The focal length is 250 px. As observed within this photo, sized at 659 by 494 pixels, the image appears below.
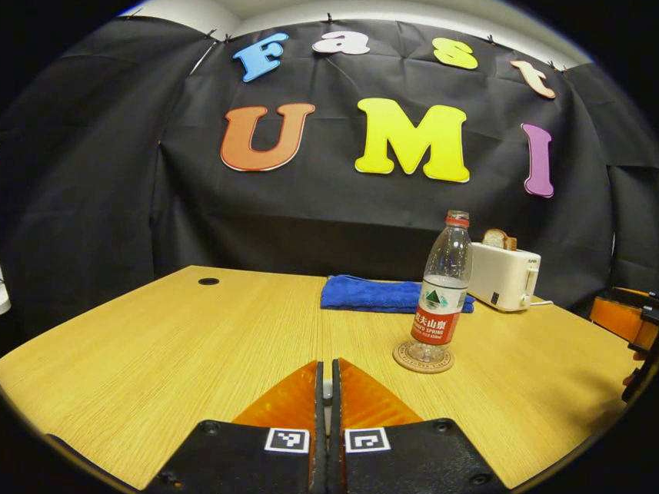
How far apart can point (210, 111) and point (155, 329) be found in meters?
0.844

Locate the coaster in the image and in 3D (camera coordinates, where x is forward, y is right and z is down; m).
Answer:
(423, 359), at (0.269, 0.121, 0.162)

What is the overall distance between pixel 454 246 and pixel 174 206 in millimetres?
843

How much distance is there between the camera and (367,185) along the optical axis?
2.161 ft

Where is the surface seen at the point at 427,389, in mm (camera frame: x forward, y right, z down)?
(212, 109, 176)

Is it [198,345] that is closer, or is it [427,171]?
[198,345]

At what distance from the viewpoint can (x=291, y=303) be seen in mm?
470

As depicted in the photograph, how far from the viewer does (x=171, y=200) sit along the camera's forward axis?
721 millimetres

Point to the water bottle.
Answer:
(443, 289)

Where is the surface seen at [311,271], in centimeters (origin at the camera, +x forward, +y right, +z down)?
(70.2, -5.3, 8.0)

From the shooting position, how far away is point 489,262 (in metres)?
0.501

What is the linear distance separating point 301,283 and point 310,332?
0.264 metres

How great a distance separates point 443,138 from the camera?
61.7 cm

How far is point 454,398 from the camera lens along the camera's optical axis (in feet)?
0.622

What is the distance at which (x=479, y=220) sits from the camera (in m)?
0.620

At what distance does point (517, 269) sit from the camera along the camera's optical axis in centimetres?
41.8

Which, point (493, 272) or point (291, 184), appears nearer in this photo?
point (493, 272)

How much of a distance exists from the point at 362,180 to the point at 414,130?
9.74 inches

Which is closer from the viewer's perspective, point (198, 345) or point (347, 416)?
point (347, 416)
